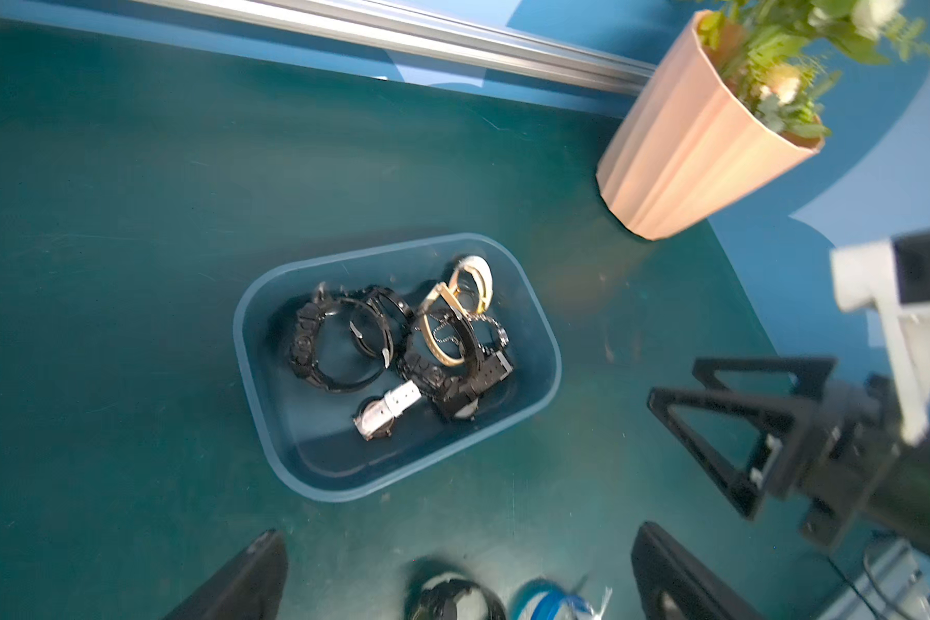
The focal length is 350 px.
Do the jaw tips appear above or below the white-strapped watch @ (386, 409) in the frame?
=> The jaw tips appear below the white-strapped watch @ (386, 409) in the frame.
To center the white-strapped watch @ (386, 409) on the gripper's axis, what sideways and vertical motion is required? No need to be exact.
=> Move 2 inches to the left and 3 inches down.
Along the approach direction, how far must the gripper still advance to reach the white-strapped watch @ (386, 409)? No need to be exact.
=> Estimated 5 inches.
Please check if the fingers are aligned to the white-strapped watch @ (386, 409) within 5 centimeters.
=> no
